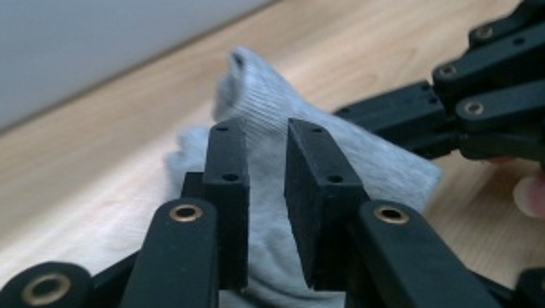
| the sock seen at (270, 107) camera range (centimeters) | 11.5 |
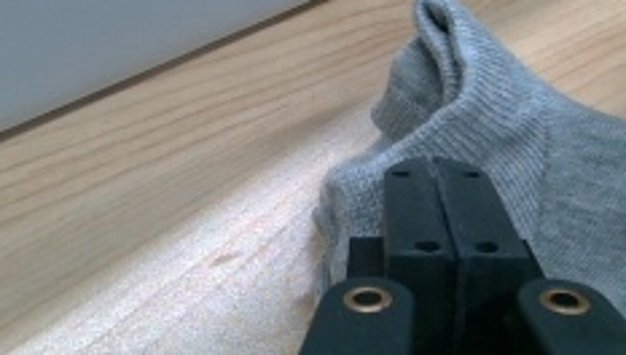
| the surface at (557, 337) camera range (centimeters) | 5.0 |
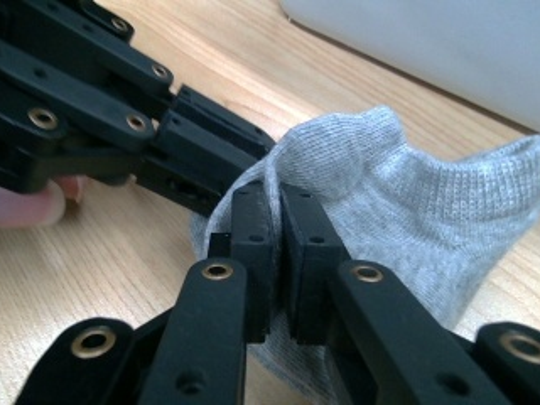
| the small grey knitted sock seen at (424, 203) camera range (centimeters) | 11.2 |
